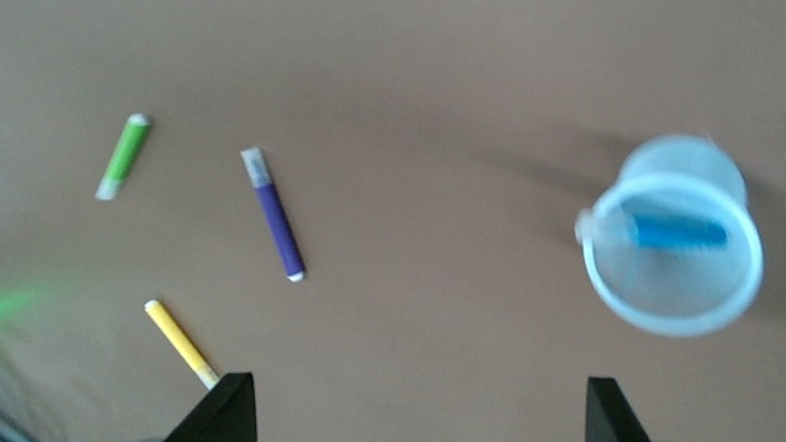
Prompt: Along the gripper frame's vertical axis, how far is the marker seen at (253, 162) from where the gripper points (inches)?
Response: up 1.6

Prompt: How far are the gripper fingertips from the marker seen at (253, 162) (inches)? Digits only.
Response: 15.9

